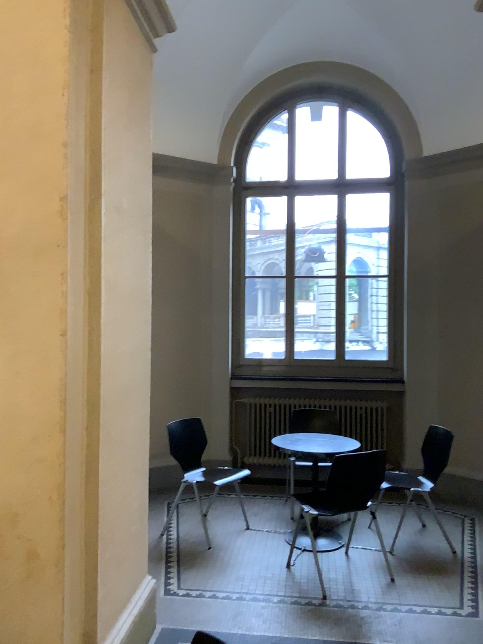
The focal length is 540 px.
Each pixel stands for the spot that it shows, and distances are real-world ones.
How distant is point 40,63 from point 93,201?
0.51 m

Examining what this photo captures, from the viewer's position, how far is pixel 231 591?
3.16 metres

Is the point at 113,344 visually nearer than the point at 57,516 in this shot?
No

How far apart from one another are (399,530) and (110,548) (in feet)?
8.39

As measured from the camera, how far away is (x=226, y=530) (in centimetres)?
407

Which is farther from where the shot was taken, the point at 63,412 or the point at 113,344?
the point at 113,344

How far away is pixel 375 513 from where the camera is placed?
4.39m

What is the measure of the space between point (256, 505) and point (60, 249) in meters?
3.36

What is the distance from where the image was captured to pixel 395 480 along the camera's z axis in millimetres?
3863

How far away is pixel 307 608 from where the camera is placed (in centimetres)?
296

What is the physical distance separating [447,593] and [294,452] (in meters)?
1.26

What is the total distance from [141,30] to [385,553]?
3507mm

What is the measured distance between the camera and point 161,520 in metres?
4.07

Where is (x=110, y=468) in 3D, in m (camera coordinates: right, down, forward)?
(-0.56, 0.62, 2.26)

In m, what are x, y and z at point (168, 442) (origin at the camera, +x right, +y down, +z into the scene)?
(-0.60, 1.00, 4.35)

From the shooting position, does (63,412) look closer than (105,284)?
Yes

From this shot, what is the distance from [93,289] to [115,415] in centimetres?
57

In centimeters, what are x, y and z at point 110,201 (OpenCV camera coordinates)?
(-55, -50, 224)

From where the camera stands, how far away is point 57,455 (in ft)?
6.29

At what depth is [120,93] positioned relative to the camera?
2344 mm

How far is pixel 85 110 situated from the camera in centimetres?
209
